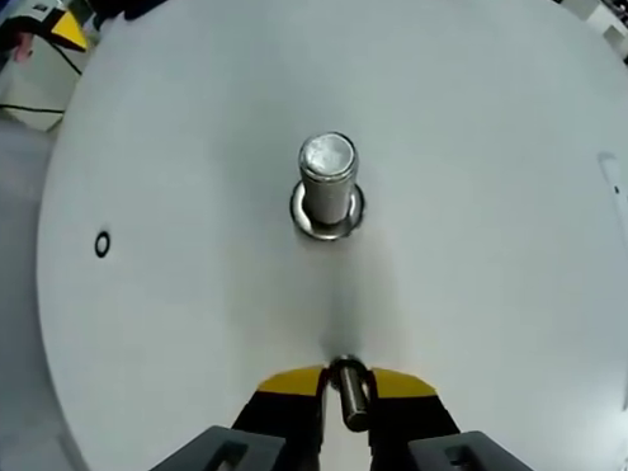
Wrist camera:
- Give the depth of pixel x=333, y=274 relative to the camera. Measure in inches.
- Approximately 5.4 inches.
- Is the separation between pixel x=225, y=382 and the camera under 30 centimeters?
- Yep.
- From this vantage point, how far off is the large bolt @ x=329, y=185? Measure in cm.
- The camera is 8.2 centimeters from the large bolt @ x=329, y=185.
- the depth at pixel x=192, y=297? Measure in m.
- I'd estimate 0.138 meters.
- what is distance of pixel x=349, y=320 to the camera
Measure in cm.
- The depth is 13.1 centimeters.
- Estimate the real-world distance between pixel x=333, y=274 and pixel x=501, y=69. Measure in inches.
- Close to 9.4 inches.
